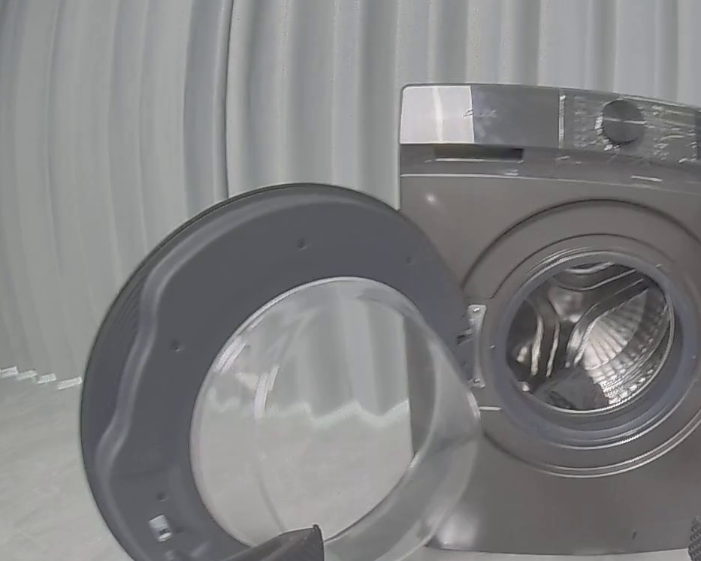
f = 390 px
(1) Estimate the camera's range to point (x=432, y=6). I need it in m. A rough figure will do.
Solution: roughly 0.90 meters
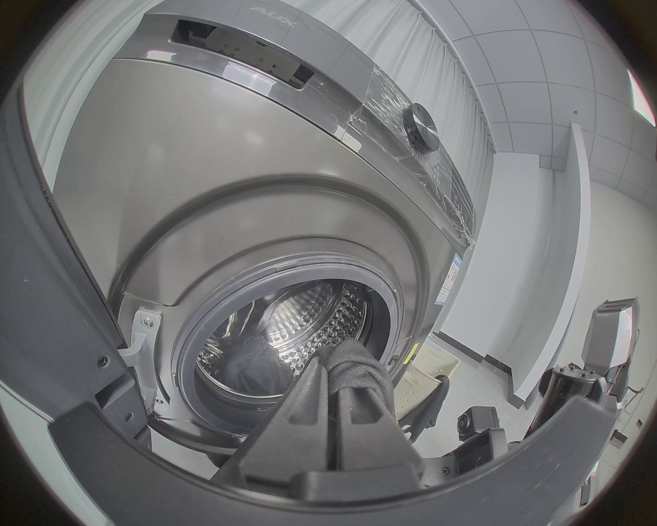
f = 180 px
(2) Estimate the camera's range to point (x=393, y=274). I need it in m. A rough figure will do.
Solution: roughly 0.23 meters
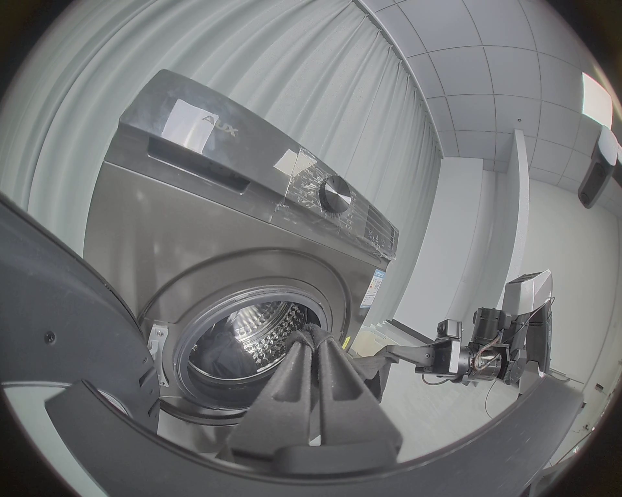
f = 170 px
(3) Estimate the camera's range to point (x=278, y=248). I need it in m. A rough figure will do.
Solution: roughly 0.23 meters
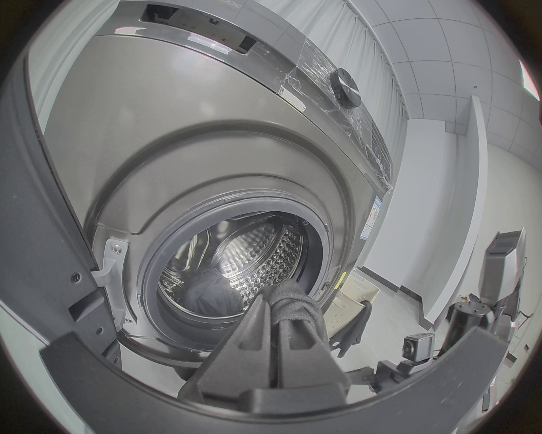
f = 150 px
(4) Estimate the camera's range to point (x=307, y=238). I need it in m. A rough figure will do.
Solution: roughly 0.29 meters
